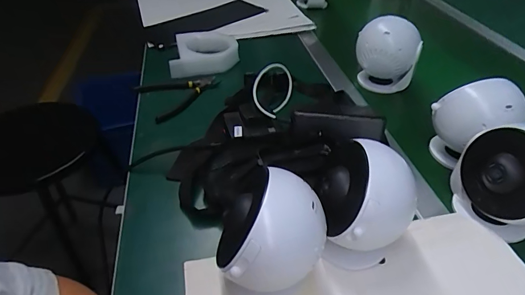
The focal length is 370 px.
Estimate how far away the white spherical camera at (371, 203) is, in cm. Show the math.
Opposite edges: (363, 138), (363, 268)
True span ≈ 13.0 cm
Span in pixels = 268 − 138 = 130 px
Depth = focal length × true span ÷ span in pixels = 370 × 13.0 ÷ 130 = 37.0 cm
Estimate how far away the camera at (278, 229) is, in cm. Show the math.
Opposite edges: (300, 177), (249, 289)
True span ≈ 10.7 cm
Span in pixels = √((300 − 249)² + (289 − 177)²) = 123 px
Depth = focal length × true span ÷ span in pixels = 370 × 10.7 ÷ 123 = 32.2 cm
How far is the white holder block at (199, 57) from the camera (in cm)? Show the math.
Opposite edges: (168, 62), (238, 54)
True span ≈ 14.2 cm
Span in pixels = √((238 − 168)² + (62 − 54)²) = 70 px
Depth = focal length × true span ÷ span in pixels = 370 × 14.2 ÷ 70 = 75.1 cm
